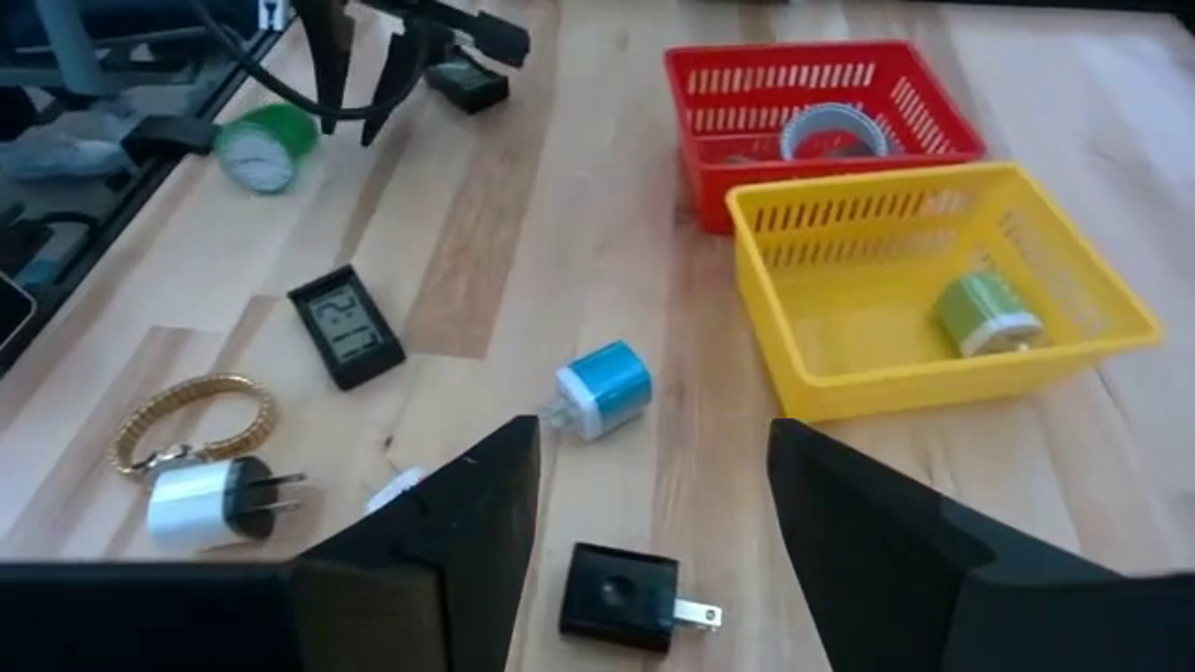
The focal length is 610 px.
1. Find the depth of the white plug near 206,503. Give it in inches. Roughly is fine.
I'd estimate 9 in.
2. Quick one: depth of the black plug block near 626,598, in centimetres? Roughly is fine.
It's roughly 20 cm from the lens.
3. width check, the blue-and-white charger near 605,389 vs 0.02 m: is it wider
yes
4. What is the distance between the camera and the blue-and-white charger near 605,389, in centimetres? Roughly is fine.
Roughly 26 cm.
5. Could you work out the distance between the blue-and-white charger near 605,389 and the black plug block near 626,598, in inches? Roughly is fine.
~3 in
